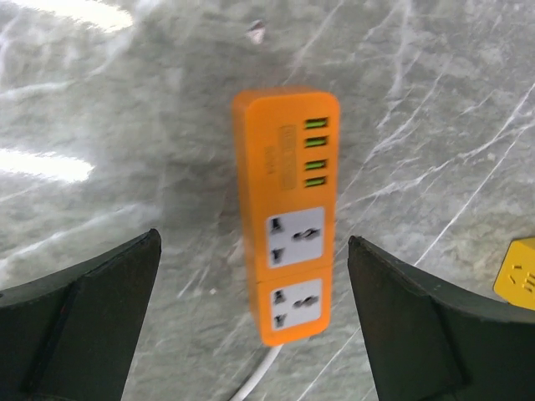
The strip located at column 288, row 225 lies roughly 4 cm from the fingertips.
